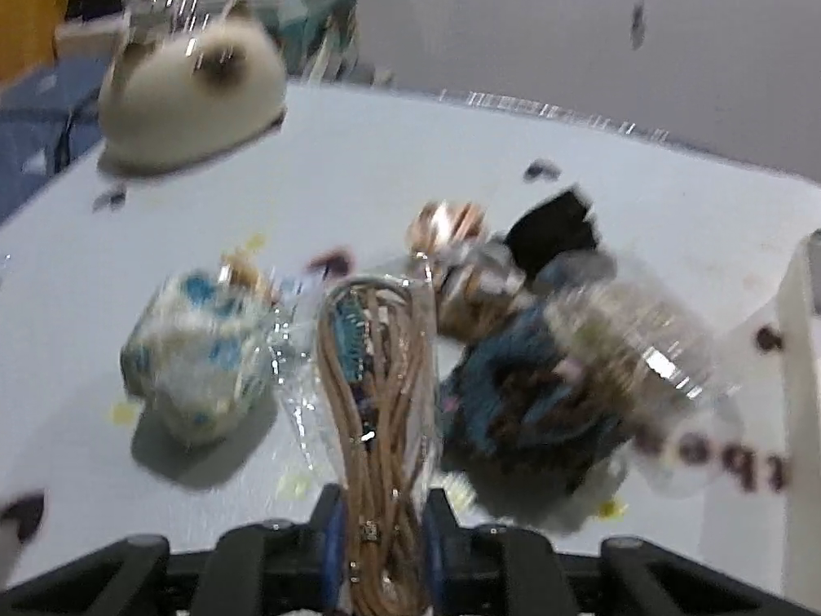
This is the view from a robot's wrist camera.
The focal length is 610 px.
Looking at the blue flowered pouch, how wide is it?
Answer:
70 millimetres
Is it the blue flowered pouch or the desk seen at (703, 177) that's farther from the camera?
Answer:
The desk
